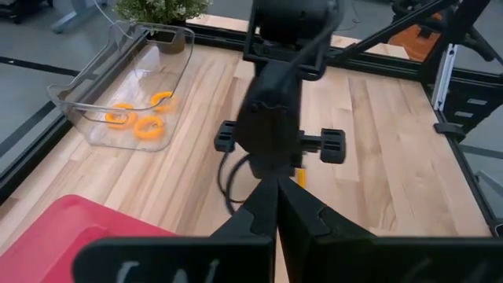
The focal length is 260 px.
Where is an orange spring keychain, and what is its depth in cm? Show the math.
Location: (152, 122)
Edge pixels: (134, 127), (163, 127)
Apparent size = 163 − 134 = 29 px
Real size ≈ 5.3 cm
Distance from the camera = focal length × real size / apparent size = 260 × 5.3 / 29 = 47.5 cm
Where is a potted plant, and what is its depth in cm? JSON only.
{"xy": [135, 12], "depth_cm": 52.0}
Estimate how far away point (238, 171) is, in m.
0.426
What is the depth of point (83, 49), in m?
2.096
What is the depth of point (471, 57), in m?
2.413
